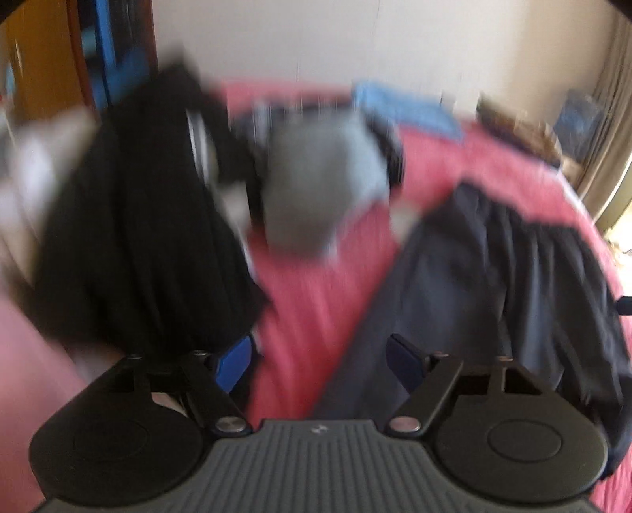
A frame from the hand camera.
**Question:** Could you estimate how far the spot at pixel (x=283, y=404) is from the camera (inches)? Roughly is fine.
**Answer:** 10 inches

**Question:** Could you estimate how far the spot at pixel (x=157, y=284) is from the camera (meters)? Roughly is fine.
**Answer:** 0.21 meters

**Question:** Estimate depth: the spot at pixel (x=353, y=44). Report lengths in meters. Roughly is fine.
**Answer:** 1.11 meters

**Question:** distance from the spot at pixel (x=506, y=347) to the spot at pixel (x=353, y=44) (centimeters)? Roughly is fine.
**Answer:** 143 centimeters

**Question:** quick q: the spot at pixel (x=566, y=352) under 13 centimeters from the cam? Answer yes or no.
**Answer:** no

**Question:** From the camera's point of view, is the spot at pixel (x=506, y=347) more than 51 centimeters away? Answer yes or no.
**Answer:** no

